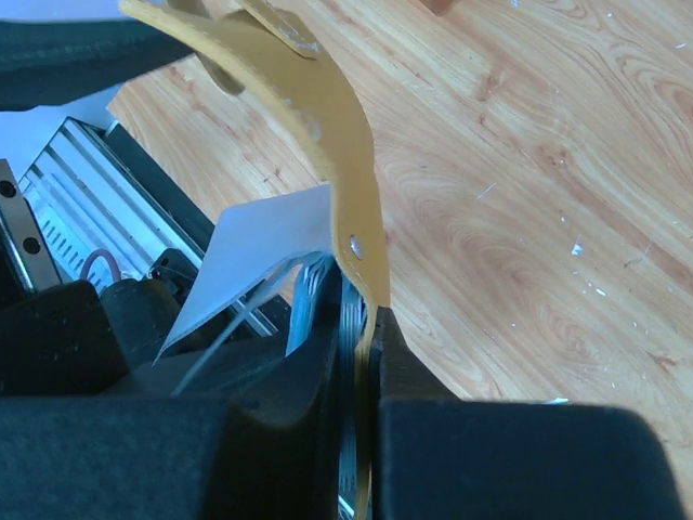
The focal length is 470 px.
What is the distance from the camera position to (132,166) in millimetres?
558

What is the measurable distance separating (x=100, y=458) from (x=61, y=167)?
63.2cm

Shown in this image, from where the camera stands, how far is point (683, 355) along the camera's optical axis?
0.362m

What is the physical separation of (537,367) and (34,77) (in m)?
0.395

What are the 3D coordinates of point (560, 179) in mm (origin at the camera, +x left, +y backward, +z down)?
(-189, -396, -71)

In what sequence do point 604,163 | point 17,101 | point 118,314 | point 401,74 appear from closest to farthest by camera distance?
point 17,101 < point 118,314 < point 604,163 < point 401,74

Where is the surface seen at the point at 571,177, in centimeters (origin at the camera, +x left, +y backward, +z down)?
(-19.7, -39.3, -7.3)

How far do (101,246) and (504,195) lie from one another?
439 millimetres

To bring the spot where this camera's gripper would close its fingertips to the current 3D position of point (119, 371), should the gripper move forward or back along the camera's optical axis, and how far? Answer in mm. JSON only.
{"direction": "forward", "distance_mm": 28}

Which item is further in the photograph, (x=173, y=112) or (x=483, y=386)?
(x=173, y=112)

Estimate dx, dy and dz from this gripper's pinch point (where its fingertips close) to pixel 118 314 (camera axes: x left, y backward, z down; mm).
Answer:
(175, -212, 22)

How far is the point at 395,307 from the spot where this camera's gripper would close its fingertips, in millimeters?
293

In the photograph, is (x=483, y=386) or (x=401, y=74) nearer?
(x=483, y=386)

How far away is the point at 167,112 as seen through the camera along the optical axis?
524 millimetres

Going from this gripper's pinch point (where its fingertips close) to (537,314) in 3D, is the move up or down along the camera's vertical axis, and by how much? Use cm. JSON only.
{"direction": "down", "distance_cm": 3.0}

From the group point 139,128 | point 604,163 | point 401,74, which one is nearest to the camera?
point 604,163

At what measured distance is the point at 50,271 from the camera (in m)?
0.171

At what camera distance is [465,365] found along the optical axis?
16.42 inches

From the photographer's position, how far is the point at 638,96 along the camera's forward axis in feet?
1.240

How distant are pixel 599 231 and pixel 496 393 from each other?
168 mm

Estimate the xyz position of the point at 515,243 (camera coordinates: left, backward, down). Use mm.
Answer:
(-152, -406, -15)

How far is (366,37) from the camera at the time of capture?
0.455 metres

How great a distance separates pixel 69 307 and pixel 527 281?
347mm

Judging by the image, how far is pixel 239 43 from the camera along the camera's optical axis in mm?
100

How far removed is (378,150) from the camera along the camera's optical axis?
0.448 meters

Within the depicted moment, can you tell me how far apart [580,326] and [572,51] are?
9.56 inches

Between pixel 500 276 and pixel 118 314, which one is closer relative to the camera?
pixel 118 314
